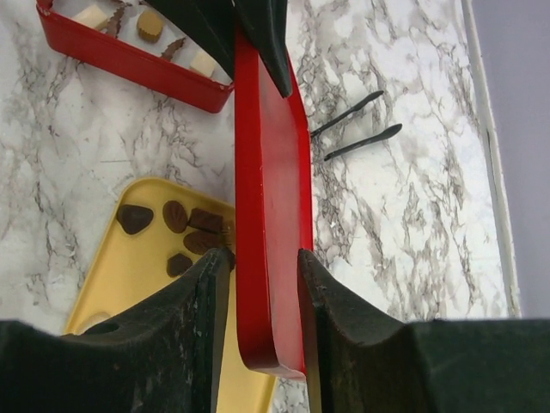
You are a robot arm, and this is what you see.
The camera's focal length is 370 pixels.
<question>Quick one: pixel (119, 302) nearer the lens than pixel (450, 172)?</question>
<answer>Yep</answer>
<question>Say which is nearer to the lens: pixel (419, 89) or pixel (174, 116).</question>
<answer>Pixel (174, 116) sits closer.</answer>
<question>What's the camera's distance to pixel (134, 96)? [millimeters]</question>
<answer>Depth: 418 mm.</answer>
<question>Give me the depth of pixel (451, 41). [millimeters]</question>
<answer>Close to 639 mm.</answer>
<question>What's the z-distance of pixel (484, 162) from the camera? [millimeters]</question>
<answer>Roughly 615 mm.</answer>
<question>how far away is pixel (419, 89) from pixel (174, 116)
[millimeters]</question>
<answer>I'd say 388 mm.</answer>
<question>Distance between pixel (119, 302) and pixel (450, 172) please
[millimeters]</question>
<answer>Straight line: 502 mm.</answer>
